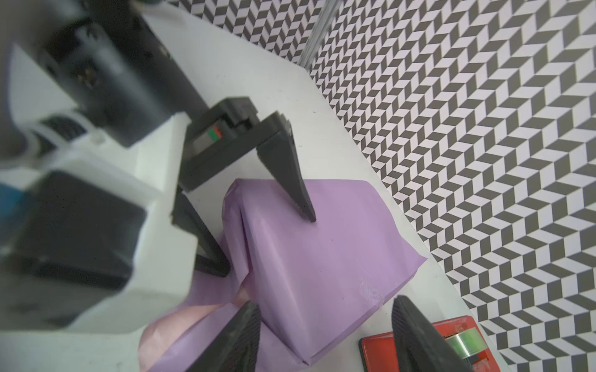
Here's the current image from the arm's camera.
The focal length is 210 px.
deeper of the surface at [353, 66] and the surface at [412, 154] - the surface at [353, 66]
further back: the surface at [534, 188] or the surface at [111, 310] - the surface at [534, 188]
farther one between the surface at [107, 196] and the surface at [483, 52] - the surface at [483, 52]
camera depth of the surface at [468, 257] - 0.418 metres
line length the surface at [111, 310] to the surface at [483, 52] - 0.578 metres
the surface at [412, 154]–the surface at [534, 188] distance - 0.205 metres
